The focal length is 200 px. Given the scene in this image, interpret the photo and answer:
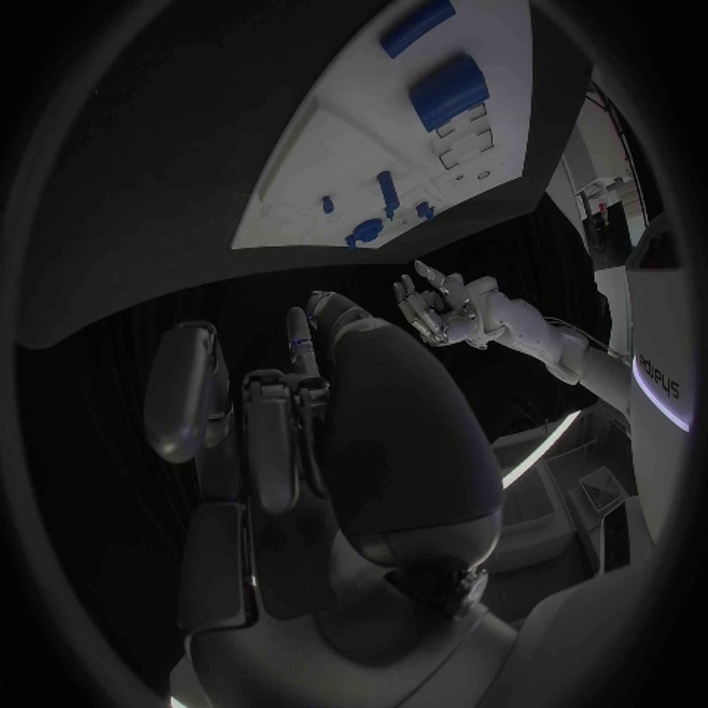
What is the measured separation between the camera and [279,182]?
0.497ft

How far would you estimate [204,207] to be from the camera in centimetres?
15.5

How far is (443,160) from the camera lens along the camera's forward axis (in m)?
0.173

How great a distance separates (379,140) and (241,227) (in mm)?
183

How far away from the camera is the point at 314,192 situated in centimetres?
18.9

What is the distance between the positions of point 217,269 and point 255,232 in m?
0.109

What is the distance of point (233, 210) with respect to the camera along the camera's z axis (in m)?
0.184

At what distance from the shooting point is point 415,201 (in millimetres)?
297

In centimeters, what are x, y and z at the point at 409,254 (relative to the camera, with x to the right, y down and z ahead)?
(21.8, -28.8, 66.6)

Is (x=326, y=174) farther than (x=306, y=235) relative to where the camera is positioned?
No

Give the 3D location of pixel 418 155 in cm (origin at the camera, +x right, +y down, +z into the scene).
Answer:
(8.4, -19.3, 18.6)

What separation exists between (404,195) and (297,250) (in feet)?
0.692

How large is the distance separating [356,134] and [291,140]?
0.055m

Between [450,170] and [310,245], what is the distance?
0.874 ft

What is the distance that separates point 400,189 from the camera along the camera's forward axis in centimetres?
25.4

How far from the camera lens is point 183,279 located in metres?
0.250

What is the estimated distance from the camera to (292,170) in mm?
145

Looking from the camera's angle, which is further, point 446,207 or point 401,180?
point 446,207

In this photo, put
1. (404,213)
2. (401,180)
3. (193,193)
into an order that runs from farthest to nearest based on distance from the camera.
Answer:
(404,213) > (401,180) > (193,193)

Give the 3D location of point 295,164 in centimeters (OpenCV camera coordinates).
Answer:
(-4.7, -13.3, 14.0)

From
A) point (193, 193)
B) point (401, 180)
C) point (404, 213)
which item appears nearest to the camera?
point (193, 193)

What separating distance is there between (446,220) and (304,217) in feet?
1.255

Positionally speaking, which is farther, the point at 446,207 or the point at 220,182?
the point at 446,207
